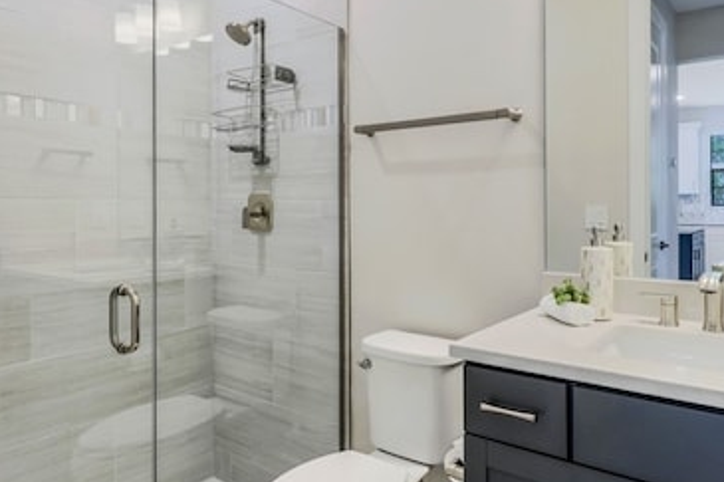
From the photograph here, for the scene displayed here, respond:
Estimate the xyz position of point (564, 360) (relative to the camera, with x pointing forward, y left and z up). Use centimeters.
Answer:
(106, -42, -24)

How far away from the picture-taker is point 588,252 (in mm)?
1387

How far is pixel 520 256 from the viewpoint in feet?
5.37

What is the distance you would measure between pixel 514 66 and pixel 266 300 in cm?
134

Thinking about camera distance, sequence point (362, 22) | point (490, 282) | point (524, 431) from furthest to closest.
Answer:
point (362, 22)
point (490, 282)
point (524, 431)

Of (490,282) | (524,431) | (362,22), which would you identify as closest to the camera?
(524,431)

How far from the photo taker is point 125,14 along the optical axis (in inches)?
81.7

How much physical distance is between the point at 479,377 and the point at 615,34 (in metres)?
1.04

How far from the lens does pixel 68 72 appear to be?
6.63 feet

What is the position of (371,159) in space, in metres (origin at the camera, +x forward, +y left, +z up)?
(2.03, -0.05, 0.31)

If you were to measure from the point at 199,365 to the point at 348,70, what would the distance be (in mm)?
1326

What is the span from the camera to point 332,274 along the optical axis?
7.11ft

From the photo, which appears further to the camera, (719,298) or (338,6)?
(338,6)

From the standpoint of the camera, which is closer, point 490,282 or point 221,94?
point 490,282

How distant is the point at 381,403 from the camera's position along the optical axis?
1774mm

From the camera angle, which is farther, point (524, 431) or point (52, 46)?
point (52, 46)

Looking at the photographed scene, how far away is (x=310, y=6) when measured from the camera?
2.20 metres

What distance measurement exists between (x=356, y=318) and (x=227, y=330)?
21.7 inches

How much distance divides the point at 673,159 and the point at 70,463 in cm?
221

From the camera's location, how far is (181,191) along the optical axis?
2.15 metres

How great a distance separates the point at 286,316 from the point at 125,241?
0.65 meters

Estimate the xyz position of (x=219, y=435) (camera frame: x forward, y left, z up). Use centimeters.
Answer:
(232, 56, -78)

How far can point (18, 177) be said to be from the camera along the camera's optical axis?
1.94 metres
